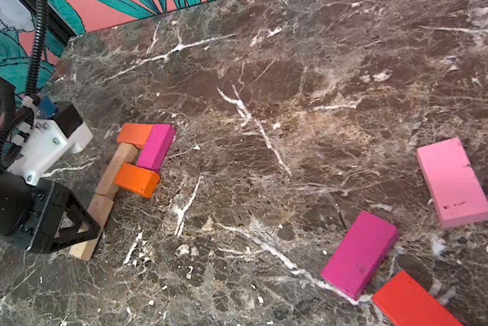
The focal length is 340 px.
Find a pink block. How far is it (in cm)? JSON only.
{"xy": [460, 201], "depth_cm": 24.2}
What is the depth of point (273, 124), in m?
0.376
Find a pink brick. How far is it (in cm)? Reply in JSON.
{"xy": [161, 136], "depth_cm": 43.7}
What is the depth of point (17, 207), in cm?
31.5
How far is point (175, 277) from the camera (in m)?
0.350
